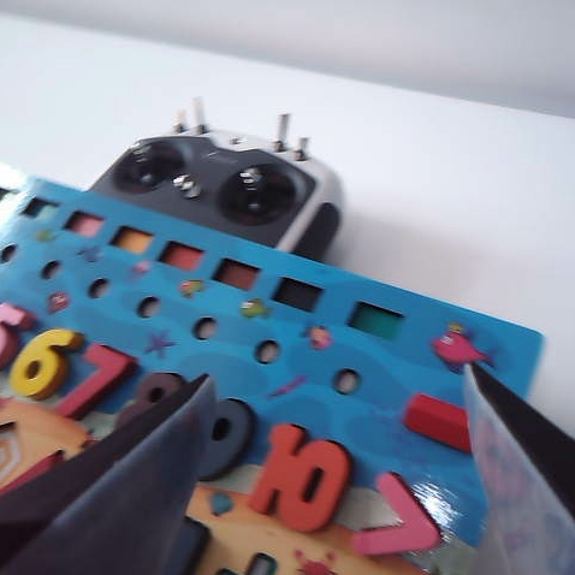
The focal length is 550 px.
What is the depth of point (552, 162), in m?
0.43
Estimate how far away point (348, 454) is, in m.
0.23
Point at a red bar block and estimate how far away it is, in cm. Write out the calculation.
Pixel: (433, 418)
Endpoints: (433, 439), (449, 403)
Size in pixels = √((449 − 433)² + (439 − 403)²) = 39 px
Actual size ≈ 1.6 cm
Depth = focal length × actual size ÷ size in pixels = 550 × 1.6 ÷ 39 = 22.6 cm
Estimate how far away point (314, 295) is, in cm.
27.1
